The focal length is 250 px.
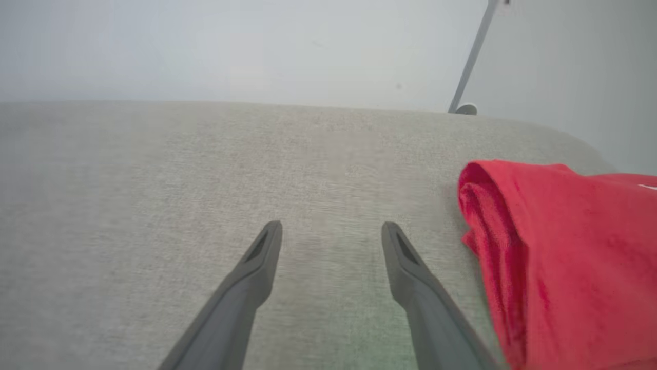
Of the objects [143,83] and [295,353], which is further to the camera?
[143,83]

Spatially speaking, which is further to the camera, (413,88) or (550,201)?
(413,88)

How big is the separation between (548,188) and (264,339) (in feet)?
0.611

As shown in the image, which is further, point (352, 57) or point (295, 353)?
point (352, 57)

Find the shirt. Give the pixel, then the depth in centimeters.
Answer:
(564, 247), 13.5 centimeters

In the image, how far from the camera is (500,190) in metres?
0.142

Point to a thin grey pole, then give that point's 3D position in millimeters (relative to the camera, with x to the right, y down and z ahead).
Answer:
(472, 57), at (241, -245, 419)

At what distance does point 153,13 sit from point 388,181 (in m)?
0.474

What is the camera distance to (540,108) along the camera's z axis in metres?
0.485

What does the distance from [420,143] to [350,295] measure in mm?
173

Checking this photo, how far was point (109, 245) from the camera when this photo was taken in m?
0.164

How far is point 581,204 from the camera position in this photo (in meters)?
0.150

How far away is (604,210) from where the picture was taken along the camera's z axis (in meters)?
0.148

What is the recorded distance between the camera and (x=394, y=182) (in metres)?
0.210

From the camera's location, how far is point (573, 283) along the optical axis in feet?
0.420

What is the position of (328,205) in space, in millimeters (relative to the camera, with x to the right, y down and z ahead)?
(-1, 2, 190)

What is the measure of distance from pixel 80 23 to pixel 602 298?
2.397 feet

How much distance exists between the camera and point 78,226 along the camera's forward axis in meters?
0.174

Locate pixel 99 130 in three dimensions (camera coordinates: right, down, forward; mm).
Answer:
(-246, -77, 262)
